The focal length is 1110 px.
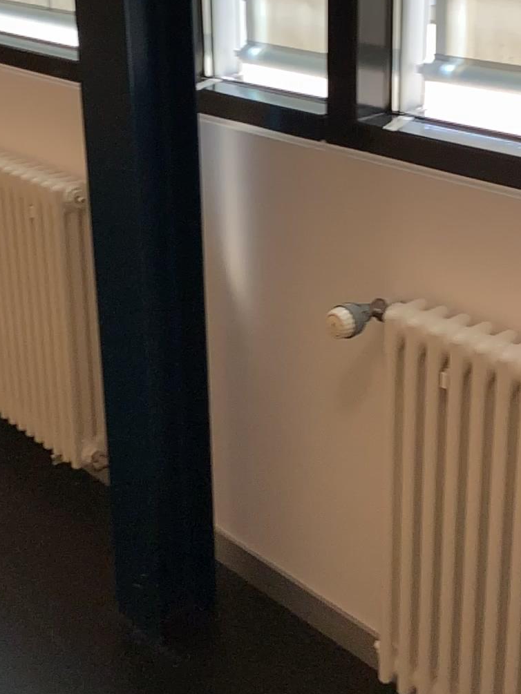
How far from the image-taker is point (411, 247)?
1953 mm

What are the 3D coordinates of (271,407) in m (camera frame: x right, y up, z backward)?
(0.03, -0.13, -2.43)

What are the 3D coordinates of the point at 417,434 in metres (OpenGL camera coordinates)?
(0.27, -0.15, -1.96)

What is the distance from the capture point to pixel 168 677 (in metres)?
2.32

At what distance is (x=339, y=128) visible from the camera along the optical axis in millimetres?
2032

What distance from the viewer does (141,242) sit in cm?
214

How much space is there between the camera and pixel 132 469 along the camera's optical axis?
2475 millimetres

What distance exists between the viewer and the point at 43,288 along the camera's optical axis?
286 centimetres

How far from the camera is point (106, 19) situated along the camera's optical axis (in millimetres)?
1951

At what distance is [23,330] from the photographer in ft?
9.93

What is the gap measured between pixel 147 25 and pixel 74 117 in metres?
0.82

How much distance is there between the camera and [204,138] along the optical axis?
2.10 metres

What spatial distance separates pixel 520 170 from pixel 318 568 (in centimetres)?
109

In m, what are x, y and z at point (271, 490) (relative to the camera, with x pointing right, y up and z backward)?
(0.03, -0.32, -2.52)
